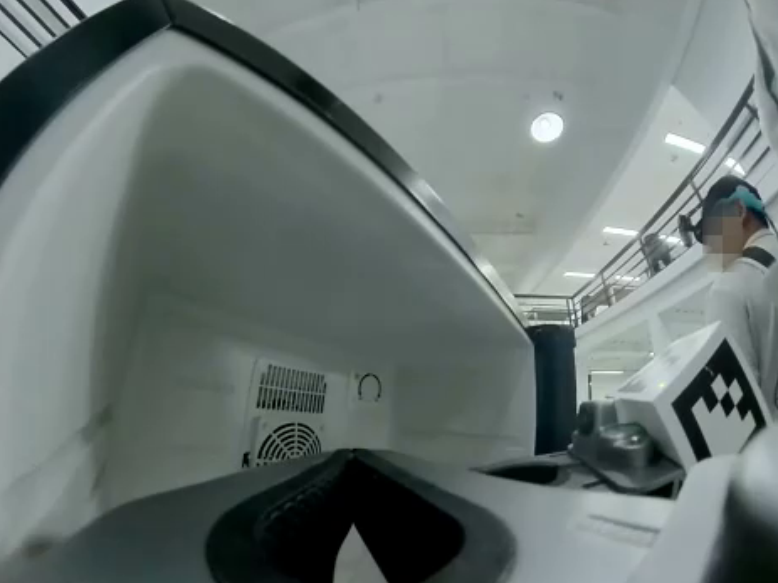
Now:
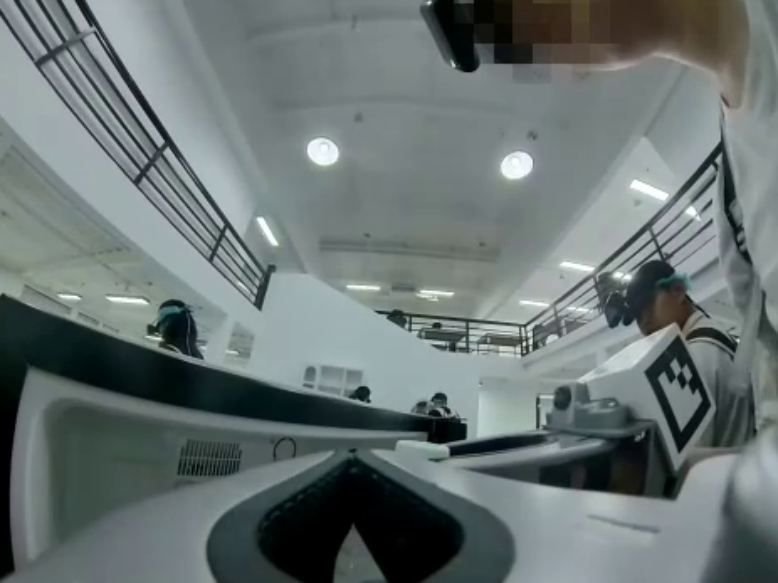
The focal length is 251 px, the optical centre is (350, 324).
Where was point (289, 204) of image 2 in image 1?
hidden
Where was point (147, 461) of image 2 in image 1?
[221, 389]
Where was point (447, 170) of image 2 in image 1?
[475, 141]
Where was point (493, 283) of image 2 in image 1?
[534, 256]
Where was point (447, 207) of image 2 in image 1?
[479, 180]
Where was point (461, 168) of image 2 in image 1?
[488, 138]
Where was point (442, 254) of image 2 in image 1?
[479, 230]
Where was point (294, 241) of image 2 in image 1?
hidden
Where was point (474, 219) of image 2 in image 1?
[508, 189]
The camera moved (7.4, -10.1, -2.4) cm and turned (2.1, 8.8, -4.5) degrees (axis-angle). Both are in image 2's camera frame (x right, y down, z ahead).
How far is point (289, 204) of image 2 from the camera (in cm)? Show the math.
Match in image 1: hidden, so can't triangulate
Depth: about 559.6 cm
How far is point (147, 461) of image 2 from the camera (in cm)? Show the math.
Match in image 1: (221, 389)
Lens distortion: too large to triangulate
Depth: about 22.6 cm
